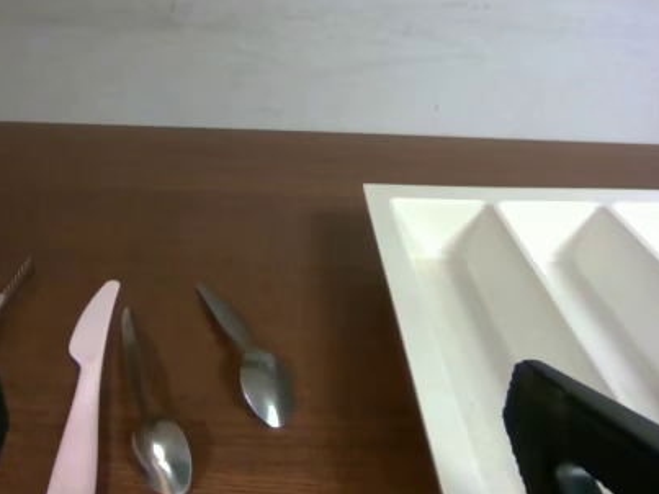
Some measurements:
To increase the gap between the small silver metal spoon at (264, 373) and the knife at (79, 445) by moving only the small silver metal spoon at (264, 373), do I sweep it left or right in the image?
right
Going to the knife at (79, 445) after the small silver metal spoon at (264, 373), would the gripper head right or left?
left
